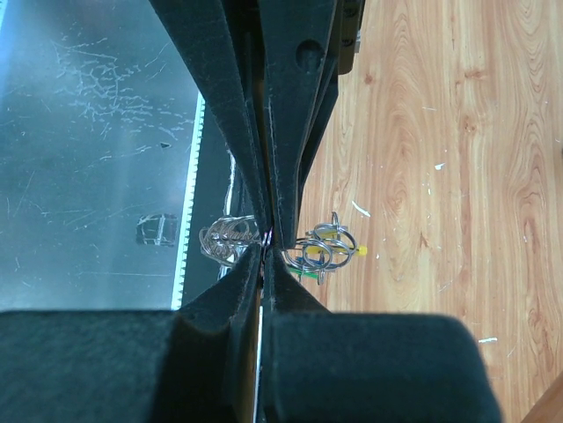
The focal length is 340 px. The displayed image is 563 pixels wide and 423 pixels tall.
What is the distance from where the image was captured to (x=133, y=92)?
0.533m

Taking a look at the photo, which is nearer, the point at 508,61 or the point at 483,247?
the point at 483,247

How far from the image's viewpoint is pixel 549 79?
53.8cm

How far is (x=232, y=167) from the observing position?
0.510 m

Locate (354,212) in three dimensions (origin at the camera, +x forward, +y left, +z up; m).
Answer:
(0.500, -0.110, -0.005)

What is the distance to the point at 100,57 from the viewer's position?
0.544m

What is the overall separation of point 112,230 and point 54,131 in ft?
0.604

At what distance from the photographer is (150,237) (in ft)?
1.619

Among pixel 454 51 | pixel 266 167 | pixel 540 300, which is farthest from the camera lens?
pixel 454 51

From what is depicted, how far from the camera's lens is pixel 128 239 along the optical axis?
49.3cm

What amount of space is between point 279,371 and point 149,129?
21.53 inches

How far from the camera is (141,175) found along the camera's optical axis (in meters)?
0.509

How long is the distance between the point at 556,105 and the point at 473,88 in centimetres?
13.0

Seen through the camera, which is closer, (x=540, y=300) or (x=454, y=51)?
(x=540, y=300)

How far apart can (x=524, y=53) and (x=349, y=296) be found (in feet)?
1.583

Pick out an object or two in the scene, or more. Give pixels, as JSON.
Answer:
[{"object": "yellow key", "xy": [361, 250]}, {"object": "keyring", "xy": [224, 240]}]

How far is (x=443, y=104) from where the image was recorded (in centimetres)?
53.1

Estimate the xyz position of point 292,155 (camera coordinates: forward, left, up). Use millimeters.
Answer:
(116, -5, 18)
